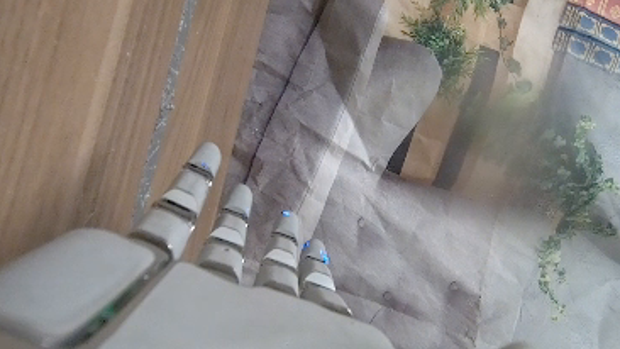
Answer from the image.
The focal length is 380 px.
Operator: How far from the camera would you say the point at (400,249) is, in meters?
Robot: about 0.537 meters
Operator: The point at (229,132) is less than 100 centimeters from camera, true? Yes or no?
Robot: yes
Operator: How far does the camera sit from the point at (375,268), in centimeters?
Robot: about 52.7 centimeters
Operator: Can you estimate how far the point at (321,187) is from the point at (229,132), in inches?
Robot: about 5.7 inches
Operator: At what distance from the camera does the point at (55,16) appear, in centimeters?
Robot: about 15.2 centimeters
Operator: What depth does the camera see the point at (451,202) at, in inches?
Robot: about 21.9 inches
